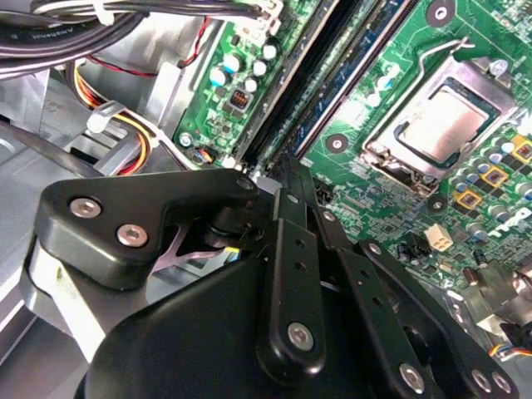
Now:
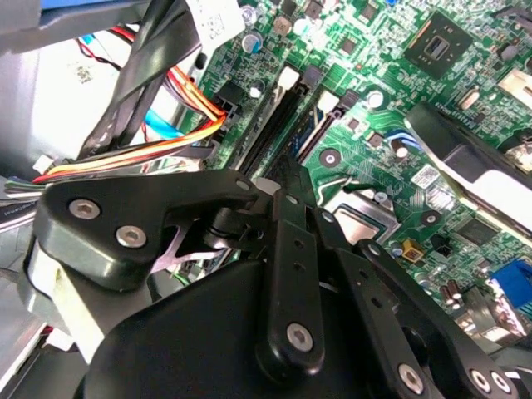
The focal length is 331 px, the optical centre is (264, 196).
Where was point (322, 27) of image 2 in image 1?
out of view
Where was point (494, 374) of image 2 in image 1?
on the gripper
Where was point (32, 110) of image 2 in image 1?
out of view
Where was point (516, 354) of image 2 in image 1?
out of view
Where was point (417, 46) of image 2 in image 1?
out of view
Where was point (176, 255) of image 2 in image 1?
on the gripper
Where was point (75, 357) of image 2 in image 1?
hidden
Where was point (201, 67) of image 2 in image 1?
out of view
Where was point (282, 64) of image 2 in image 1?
out of view
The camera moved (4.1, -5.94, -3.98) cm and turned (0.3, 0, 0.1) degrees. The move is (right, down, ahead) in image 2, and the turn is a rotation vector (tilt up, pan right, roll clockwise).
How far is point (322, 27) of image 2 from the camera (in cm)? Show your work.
In image 1: out of view, so can't triangulate
Estimated depth ≈ 14.6 cm
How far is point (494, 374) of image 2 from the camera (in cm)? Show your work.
In image 1: it moves with the camera, so can't triangulate
Estimated depth ≈ 8.5 cm
